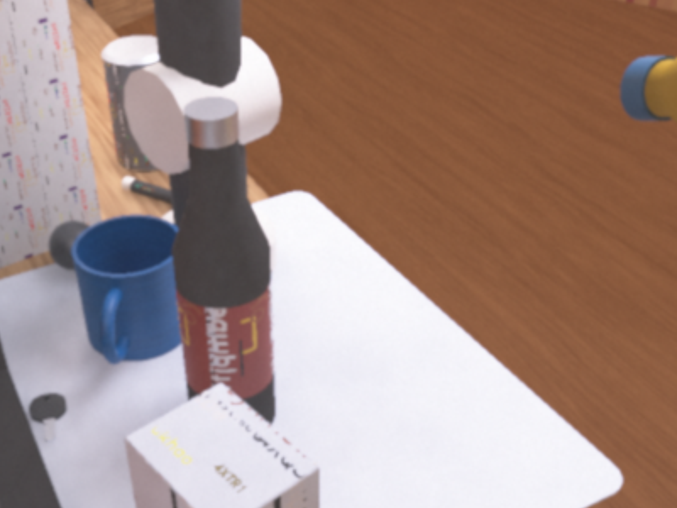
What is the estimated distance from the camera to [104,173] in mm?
895

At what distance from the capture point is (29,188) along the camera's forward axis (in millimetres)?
740

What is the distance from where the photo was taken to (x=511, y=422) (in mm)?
620

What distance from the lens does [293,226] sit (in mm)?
815

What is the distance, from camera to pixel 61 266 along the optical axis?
0.738 metres

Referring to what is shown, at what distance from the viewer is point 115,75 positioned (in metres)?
0.837
